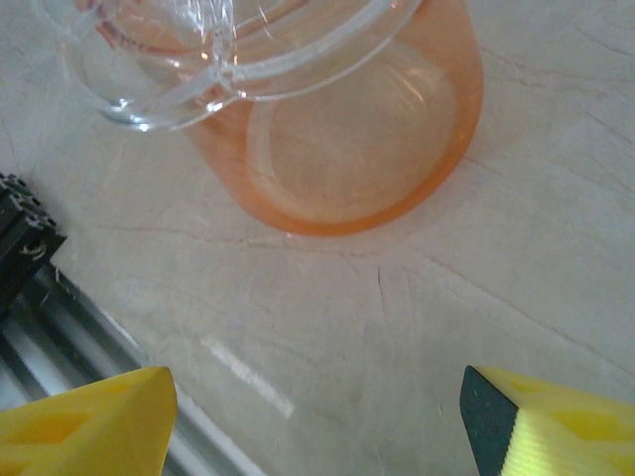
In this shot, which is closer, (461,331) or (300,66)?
(461,331)

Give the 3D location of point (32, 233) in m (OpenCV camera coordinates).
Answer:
(-0.134, -0.003, 0.184)

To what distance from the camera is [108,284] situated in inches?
7.06

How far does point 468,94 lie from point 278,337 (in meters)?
0.116

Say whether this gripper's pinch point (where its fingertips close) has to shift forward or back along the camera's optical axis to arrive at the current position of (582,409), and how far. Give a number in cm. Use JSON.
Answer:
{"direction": "back", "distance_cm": 2.3}

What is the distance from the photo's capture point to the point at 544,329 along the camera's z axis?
11.8cm

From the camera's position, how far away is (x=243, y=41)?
0.190 meters

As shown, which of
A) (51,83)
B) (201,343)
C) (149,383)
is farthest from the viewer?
(51,83)

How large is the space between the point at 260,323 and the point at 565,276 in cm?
10.5

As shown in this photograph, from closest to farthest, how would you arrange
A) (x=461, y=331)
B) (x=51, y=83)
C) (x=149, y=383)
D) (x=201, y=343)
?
(x=149, y=383) < (x=461, y=331) < (x=201, y=343) < (x=51, y=83)

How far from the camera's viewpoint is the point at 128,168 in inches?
7.65

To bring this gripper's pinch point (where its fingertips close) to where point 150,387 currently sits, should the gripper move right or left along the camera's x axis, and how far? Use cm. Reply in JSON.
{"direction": "left", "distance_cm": 3.5}

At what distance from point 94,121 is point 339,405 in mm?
194

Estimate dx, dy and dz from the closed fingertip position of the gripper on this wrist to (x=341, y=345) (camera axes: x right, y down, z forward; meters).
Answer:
(0.009, 0.002, 0.044)

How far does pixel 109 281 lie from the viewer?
18.0 centimetres

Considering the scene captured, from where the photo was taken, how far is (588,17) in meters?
0.138

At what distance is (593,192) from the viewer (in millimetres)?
123

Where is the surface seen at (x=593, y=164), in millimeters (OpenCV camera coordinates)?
(91, -24, 125)

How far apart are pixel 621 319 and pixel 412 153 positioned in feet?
0.276

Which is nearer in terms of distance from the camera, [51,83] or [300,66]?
[300,66]

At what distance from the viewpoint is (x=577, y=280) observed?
0.389 ft

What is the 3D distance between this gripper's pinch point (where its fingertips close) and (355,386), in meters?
0.044

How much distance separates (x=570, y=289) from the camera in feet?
0.389

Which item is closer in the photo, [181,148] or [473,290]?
[473,290]

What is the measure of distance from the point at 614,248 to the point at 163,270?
0.548 feet

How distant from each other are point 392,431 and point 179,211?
0.411 feet

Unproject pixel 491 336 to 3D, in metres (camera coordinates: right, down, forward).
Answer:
(0.056, 0.031, 0.122)
